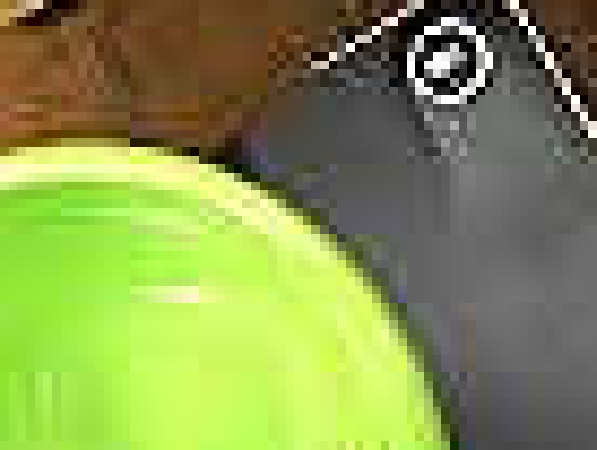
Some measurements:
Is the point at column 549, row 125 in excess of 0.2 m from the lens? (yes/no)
yes

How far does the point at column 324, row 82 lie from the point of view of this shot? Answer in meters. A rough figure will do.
about 0.56 m

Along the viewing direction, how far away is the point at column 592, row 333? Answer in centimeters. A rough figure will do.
about 45 cm

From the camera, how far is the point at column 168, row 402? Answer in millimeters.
about 170 mm

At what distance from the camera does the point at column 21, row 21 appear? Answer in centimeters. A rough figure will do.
about 109 cm

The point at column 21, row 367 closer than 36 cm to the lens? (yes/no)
yes

